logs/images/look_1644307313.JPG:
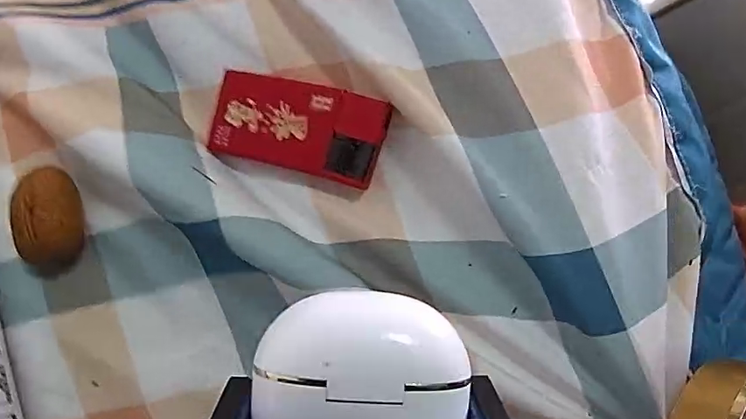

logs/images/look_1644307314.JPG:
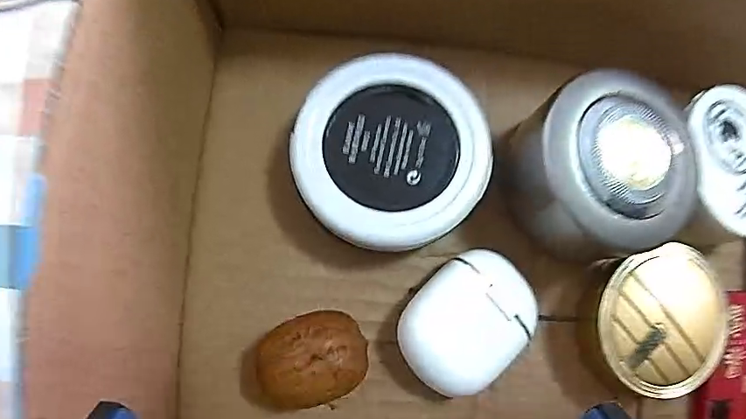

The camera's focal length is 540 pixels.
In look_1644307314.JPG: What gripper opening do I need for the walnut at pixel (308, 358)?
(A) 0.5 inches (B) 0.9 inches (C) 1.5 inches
(C) 1.5 inches
